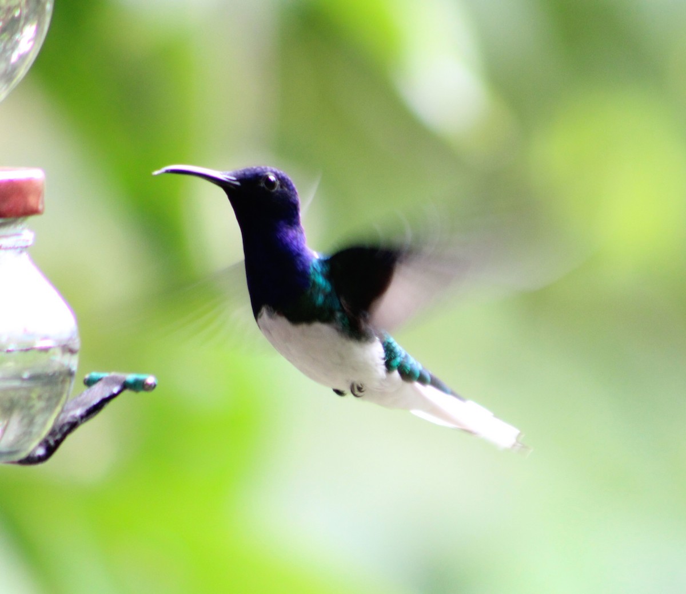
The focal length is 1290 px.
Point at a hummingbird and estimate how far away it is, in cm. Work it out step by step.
Position in the image: (337, 305)
Edge pixels: (186, 165), (502, 447)
Size in the image = sqrt((502 - 186)^2 + (447 - 165)^2) = 424 px
Real size ≈ 10.0 cm
Distance = focal length * real size / size in the image = 1290 * 10.0 / 424 = 30.4 cm
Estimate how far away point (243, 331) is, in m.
0.35
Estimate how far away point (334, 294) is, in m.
0.31
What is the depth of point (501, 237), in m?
0.27
